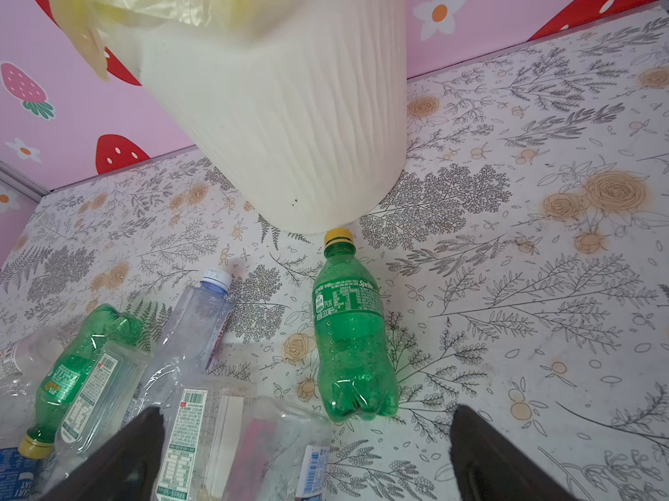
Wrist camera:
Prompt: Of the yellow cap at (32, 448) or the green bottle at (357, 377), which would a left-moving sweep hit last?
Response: the yellow cap

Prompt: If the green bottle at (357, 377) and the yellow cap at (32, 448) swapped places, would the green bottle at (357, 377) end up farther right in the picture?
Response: no

